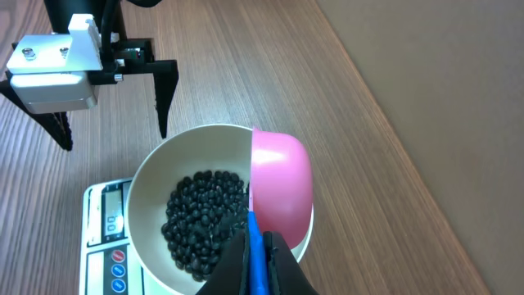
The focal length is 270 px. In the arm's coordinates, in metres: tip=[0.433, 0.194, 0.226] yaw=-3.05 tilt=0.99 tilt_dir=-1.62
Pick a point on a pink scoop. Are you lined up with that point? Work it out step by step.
Pink scoop: at (281, 185)
Where the gripper would land if lowered straight down: (258, 244)
Offset right in the image ≈ 0.014 m
Offset up in the image ≈ 0.031 m
Image right, in the arm's axes = (cos(yaw), sin(yaw)) = (cos(-3.05), sin(-3.05)) = (-0.996, -0.091)
Image up, in the arm's axes = (-sin(yaw), cos(yaw)) = (0.091, -0.996)
Move = offset right · image right + offset up · image up = 0.014 · (-0.996, -0.091) + 0.031 · (0.091, -0.996) = (-0.011, -0.032) m
New position = tip + move = (0.433, 0.194) + (-0.011, -0.032) = (0.422, 0.162) m
Distance to move = √((-0.011)² + (-0.032)²) = 0.034 m
Lined up (within 0.02 m)? 0.034 ≥ 0.02, so no
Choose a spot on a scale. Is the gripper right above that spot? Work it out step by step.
Scale: at (113, 274)
Where the gripper would land if lowered straight down: (258, 244)
Offset right in the image ≈ -0.105 m
Offset up in the image ≈ 0.009 m (measured in the arm's xy plane; from this camera angle, the point appears below the landing spot)
Image right, in the arm's axes = (cos(yaw), sin(yaw)) = (cos(-3.05), sin(-3.05)) = (-0.996, -0.091)
Image up, in the arm's axes = (-sin(yaw), cos(yaw)) = (0.091, -0.996)
Move = offset right · image right + offset up · image up = -0.105 · (-0.996, -0.091) + 0.009 · (0.091, -0.996) = (0.105, 0.001) m
New position = tip + move = (0.433, 0.194) + (0.105, 0.001) = (0.538, 0.195) m
Distance to move = √(0.105² + 0.001²) = 0.105 m
Lined up (within 0.02 m)? 0.105 ≥ 0.02, so no
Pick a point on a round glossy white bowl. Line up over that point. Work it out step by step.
Round glossy white bowl: at (211, 147)
Where the gripper would land if lowered straight down: (258, 244)
Offset right in the image ≈ -0.021 m
Offset up in the image ≈ 0.136 m
Image right, in the arm's axes = (cos(yaw), sin(yaw)) = (cos(-3.05), sin(-3.05)) = (-0.996, -0.091)
Image up, in the arm's axes = (-sin(yaw), cos(yaw)) = (0.091, -0.996)
Move = offset right · image right + offset up · image up = -0.021 · (-0.996, -0.091) + 0.136 · (0.091, -0.996) = (0.033, -0.134) m
New position = tip + move = (0.433, 0.194) + (0.033, -0.134) = (0.466, 0.060) m
Distance to move = √(0.033² + (-0.134)²) = 0.138 m
Lined up before the move (within 0.02 m)? 0.138 ≥ 0.02, so no
